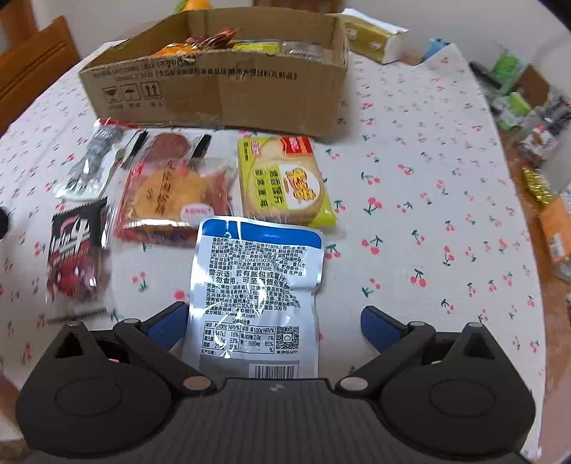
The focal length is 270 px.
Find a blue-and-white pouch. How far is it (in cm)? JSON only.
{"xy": [257, 286], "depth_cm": 14.5}
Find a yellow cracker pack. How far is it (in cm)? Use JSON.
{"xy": [286, 182], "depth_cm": 17.5}
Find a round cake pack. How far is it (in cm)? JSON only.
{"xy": [171, 196], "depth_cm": 16.2}
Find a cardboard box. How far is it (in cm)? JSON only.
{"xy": [214, 89], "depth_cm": 18.5}
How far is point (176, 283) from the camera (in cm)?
15.7
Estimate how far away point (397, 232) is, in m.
0.186
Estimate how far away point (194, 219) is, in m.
0.156
